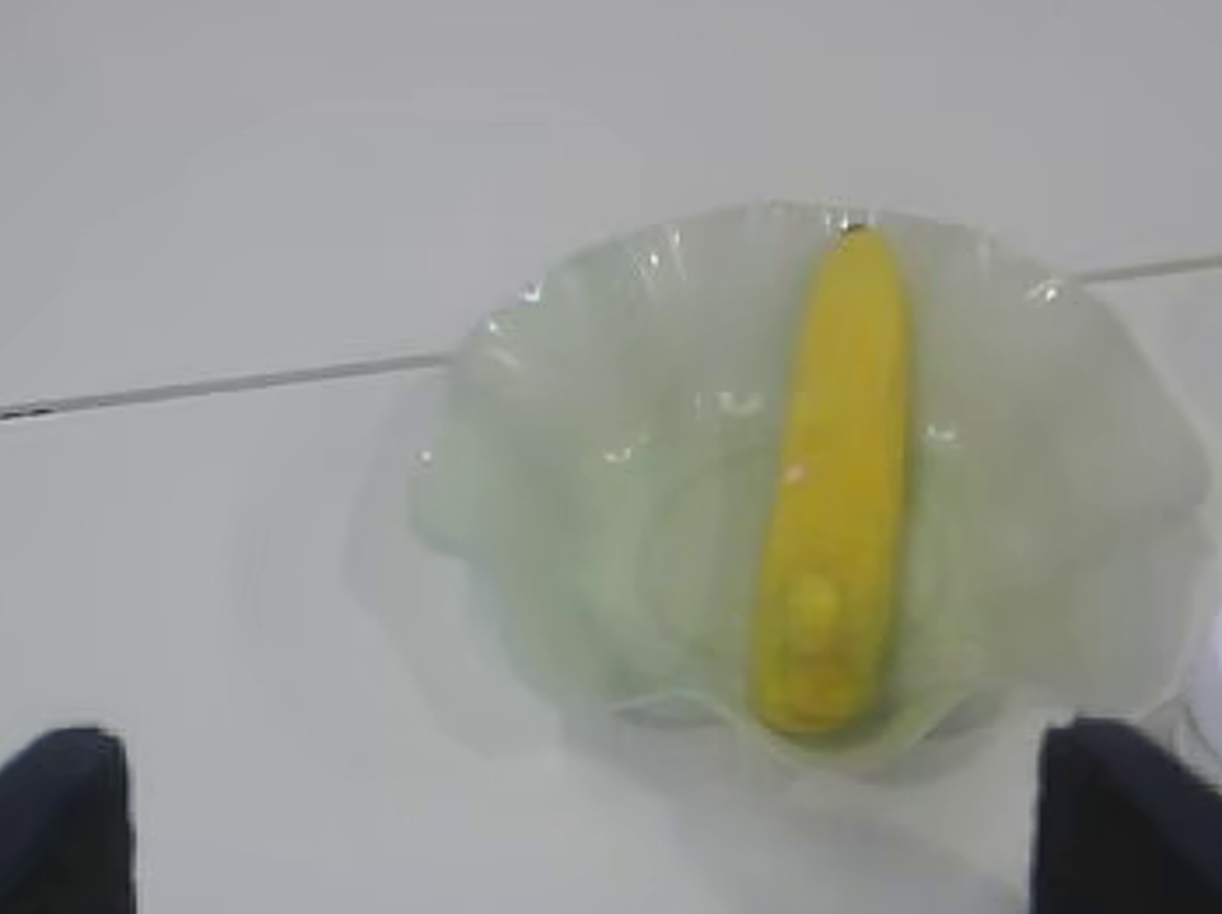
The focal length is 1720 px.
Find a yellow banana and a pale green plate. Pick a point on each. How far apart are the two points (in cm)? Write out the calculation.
Yellow banana: at (821, 625), depth ~ 40.2 cm
Pale green plate: at (596, 467), depth ~ 54.8 cm
Offset in the image plane ~ 5.7 cm
Depth offset = 54.8 - 40.2 = 14.6 cm
Straight-line distance = sqrt(offset in the image plane**2 + depth offset**2) = sqrt(5.7**2 + 14.6**2) = 15.7 cm
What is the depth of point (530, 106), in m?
0.71
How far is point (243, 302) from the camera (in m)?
0.64
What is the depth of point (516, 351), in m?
0.53
